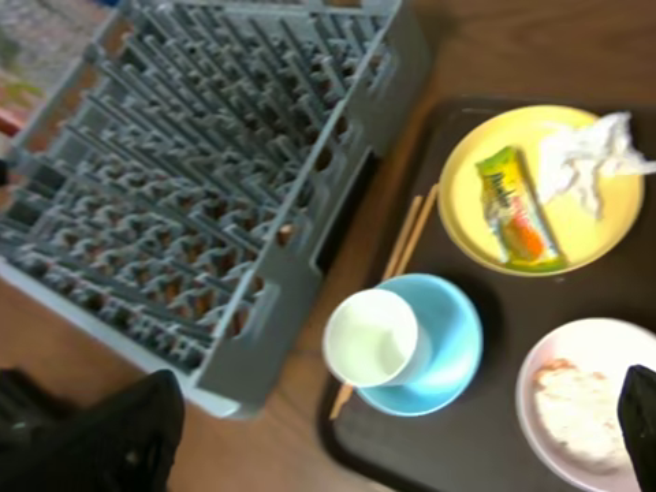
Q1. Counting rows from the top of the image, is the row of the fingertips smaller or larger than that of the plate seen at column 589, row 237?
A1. larger

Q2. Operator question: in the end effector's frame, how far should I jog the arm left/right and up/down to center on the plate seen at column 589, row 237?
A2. 17.7cm right; 9.0cm down

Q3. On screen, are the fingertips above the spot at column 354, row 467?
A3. yes

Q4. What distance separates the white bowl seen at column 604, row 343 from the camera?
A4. 33.3cm

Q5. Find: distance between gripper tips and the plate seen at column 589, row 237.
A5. 35.7cm

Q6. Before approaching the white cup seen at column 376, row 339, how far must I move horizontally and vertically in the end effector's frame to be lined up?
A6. 1.4cm left; 13.9cm down

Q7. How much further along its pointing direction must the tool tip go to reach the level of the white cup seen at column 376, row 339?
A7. 21.1cm

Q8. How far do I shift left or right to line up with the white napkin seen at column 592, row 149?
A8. 18.0cm right

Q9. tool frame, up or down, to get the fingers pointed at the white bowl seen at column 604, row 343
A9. down

